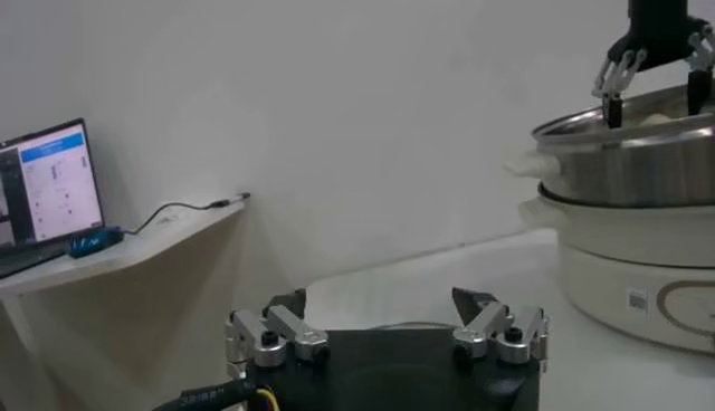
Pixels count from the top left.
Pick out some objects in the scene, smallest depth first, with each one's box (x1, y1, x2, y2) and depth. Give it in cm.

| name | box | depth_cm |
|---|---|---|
| white electric steamer pot | [506, 86, 715, 353] | 32.6 |
| blue usb device | [67, 227, 124, 258] | 57.6 |
| laptop | [0, 118, 104, 278] | 80.1 |

